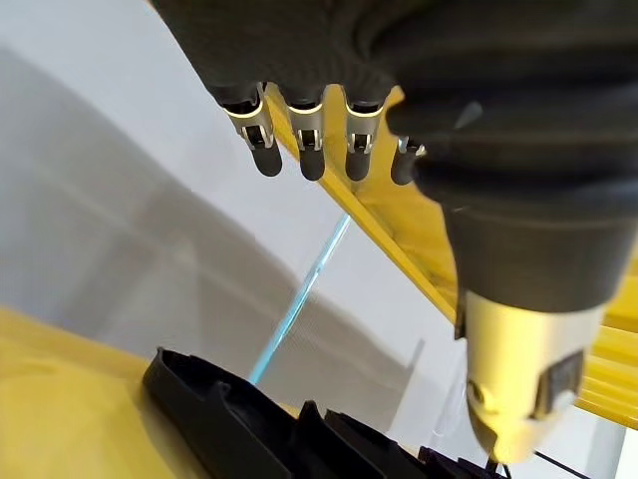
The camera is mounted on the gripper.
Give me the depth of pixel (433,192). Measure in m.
0.070
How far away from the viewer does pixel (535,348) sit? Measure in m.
0.077
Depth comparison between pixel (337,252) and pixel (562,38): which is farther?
pixel (337,252)
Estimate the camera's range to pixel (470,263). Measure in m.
0.075
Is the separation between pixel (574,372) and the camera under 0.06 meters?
No
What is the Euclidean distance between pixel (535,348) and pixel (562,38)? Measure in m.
0.066
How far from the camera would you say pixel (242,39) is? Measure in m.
0.071
